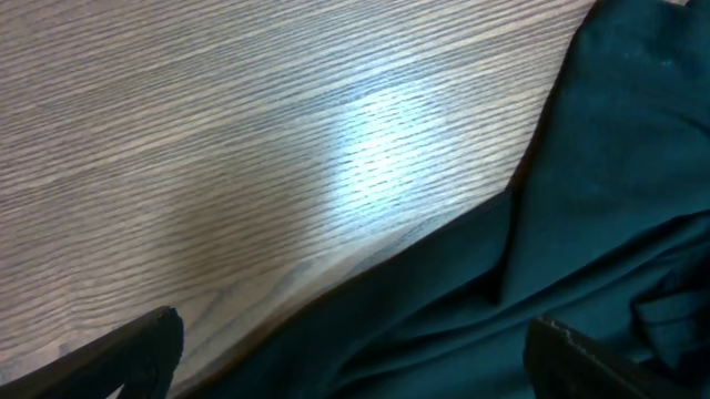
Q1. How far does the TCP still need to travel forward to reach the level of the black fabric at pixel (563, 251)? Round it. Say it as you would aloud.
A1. ten centimetres

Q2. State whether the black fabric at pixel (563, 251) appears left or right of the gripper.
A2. right

